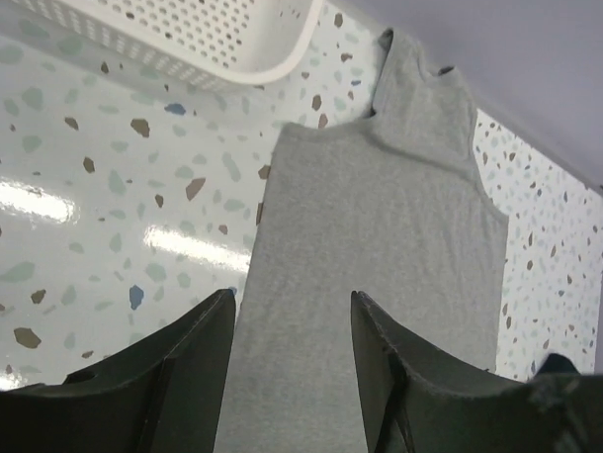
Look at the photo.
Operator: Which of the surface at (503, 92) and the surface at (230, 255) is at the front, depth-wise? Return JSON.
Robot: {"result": "surface at (230, 255)"}
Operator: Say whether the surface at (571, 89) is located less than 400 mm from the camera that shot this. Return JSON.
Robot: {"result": false}
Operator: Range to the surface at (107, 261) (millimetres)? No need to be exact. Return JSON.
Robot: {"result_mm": 345}
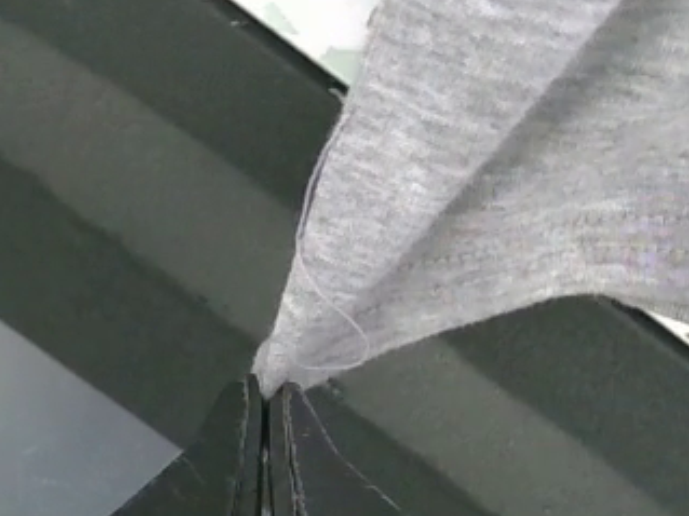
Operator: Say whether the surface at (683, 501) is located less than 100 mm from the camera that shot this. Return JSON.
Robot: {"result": false}
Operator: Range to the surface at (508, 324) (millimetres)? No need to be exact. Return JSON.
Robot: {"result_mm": 191}
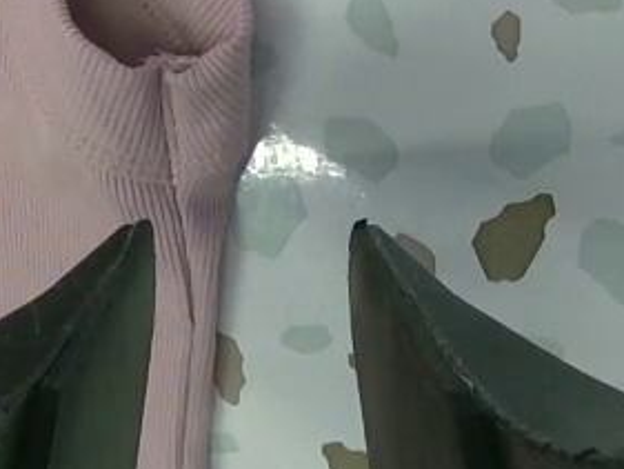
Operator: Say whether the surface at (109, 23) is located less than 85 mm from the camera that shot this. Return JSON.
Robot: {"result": false}
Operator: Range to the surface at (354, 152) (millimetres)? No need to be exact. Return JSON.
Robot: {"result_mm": 171}
